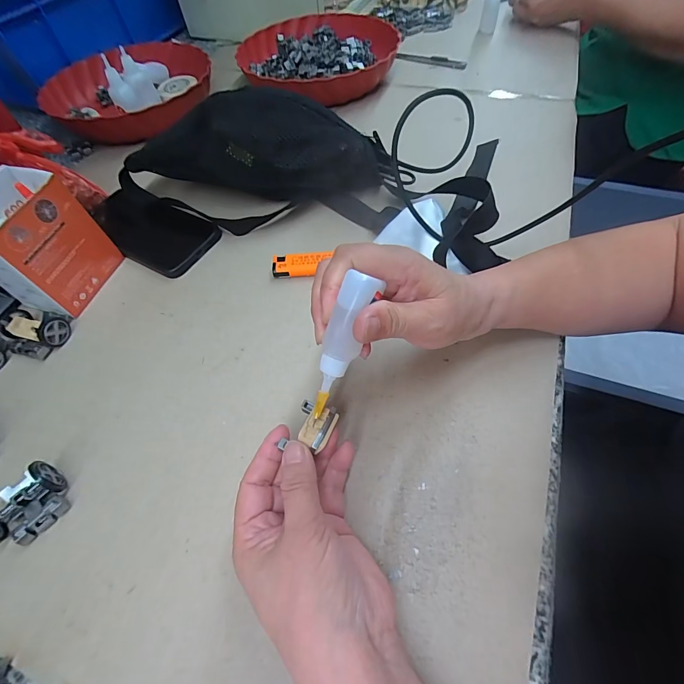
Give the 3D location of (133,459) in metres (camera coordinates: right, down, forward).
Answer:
(-0.158, 0.089, 0.271)

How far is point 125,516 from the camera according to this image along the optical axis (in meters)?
0.250

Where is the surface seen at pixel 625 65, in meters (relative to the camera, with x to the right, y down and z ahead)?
(0.475, -0.462, 0.600)

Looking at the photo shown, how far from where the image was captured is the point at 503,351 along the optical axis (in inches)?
11.62

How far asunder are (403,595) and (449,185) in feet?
1.140

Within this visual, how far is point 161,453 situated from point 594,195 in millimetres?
775

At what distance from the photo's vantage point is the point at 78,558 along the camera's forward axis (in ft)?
0.780

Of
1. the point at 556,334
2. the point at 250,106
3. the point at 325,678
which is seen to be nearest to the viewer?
the point at 325,678

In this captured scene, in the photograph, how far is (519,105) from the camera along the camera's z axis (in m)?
0.514

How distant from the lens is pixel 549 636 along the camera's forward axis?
200mm

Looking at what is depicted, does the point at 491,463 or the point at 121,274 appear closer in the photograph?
the point at 491,463

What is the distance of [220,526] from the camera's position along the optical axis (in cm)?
24.2

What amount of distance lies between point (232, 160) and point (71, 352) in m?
0.243

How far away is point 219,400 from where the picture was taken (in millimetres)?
290

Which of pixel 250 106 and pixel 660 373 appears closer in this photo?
pixel 250 106

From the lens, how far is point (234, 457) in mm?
266

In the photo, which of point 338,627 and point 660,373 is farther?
point 660,373

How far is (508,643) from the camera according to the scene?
0.651 ft

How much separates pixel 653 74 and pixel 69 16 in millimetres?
961

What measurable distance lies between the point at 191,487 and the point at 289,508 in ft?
0.351

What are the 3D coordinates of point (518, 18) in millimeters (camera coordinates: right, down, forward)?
(322, -591, 654)

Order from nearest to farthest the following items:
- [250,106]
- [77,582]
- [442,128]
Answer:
[77,582]
[250,106]
[442,128]

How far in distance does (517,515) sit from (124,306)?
1.248ft
